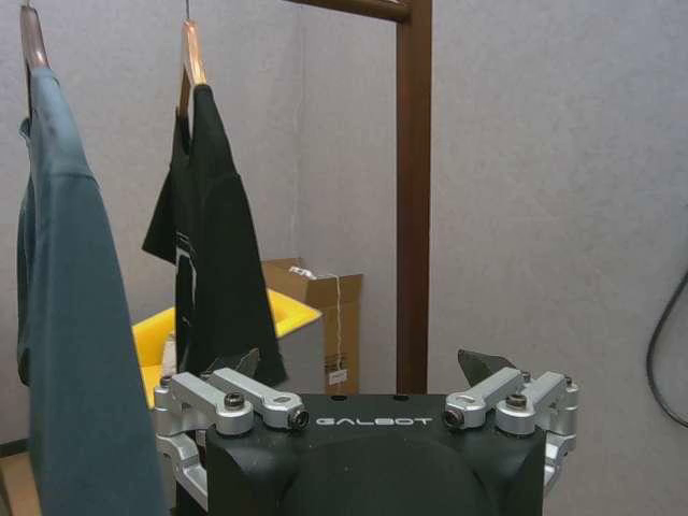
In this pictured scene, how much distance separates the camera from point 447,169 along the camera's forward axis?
1527 millimetres

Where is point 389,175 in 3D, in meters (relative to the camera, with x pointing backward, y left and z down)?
(-1.704, -0.202, -0.345)

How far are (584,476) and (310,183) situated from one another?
1811 mm

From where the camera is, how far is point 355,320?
2048 mm

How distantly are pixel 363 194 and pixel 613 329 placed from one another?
1184mm

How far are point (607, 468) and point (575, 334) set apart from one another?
0.372 meters

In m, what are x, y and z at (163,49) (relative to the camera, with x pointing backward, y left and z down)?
(-1.966, 0.825, -0.994)

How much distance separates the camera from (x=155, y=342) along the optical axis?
1.873 meters

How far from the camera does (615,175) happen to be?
42.33 inches

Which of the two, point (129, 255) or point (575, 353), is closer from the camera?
point (575, 353)

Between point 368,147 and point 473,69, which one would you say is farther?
point 368,147

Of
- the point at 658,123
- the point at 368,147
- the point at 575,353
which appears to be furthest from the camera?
the point at 368,147

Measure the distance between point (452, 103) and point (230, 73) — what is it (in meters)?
1.231

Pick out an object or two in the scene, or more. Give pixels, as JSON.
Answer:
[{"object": "garment", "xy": [210, 241]}]

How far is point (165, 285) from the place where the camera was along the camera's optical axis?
2149 mm

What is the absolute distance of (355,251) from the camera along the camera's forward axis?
82.32 inches

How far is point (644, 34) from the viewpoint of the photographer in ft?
3.266

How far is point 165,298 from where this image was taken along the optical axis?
7.065 ft
